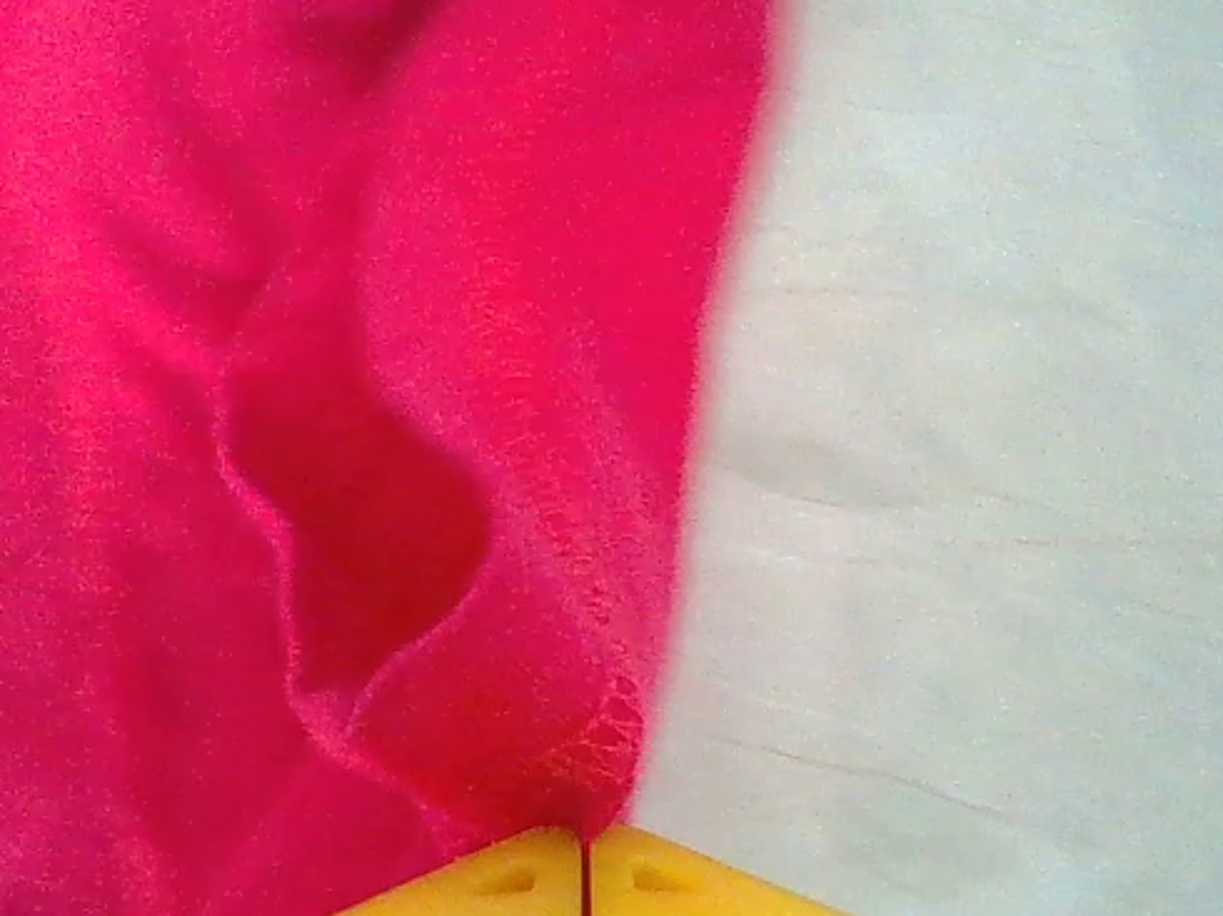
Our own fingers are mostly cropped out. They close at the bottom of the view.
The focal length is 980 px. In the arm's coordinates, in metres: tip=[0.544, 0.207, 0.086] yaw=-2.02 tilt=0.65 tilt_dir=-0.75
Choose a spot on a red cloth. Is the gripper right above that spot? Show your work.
Red cloth: at (250, 255)
Going straight down, the gripper lands at: (499, 798)
Error right in the picture ~ -0.040 m
Error up in the picture ~ 0.083 m
Picture right, in the arm's axes = (cos(yaw), sin(yaw)) = (cos(-2.02), sin(-2.02)) = (-0.434, -0.901)
Picture up, in the arm's axes = (-sin(yaw), cos(yaw)) = (0.901, -0.434)
Move = error right * picture right + error up * picture up = -0.040 * (-0.434, -0.901) + 0.083 * (0.901, -0.434) = (0.092, 0.000) m
New position = tip + move = (0.544, 0.207) + (0.092, 0.000) = (0.636, 0.207) m
Distance to move = sqrt(0.092**2 + 0.000**2) = 0.092 m
Lined up (within 0.02 m)? 0.092 >= 0.02, so no
